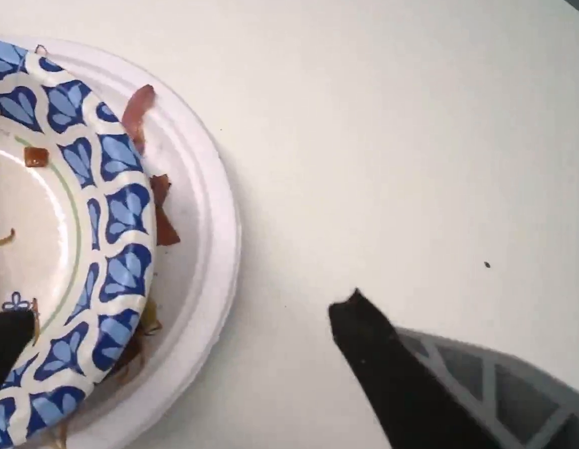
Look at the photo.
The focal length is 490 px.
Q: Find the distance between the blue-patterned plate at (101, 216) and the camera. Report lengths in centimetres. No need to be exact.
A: 21 cm
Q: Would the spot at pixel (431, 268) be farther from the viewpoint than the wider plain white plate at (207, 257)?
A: Yes
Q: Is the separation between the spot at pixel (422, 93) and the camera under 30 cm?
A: No
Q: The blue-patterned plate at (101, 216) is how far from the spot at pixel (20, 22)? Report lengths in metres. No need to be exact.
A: 0.20 m
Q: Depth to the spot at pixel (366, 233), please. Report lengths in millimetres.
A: 310 mm
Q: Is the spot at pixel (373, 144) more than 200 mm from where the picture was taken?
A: Yes
